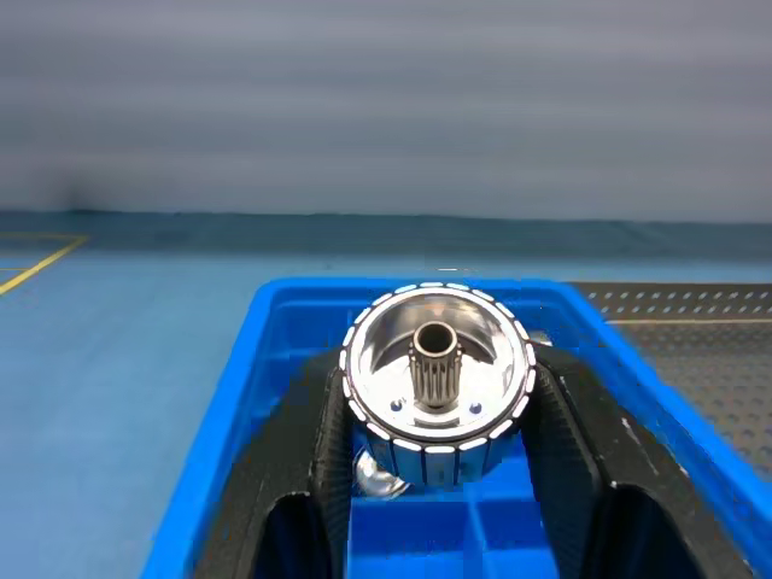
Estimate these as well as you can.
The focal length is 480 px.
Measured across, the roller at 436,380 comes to 3.3 centimetres.
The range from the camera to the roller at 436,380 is 7.7 centimetres.
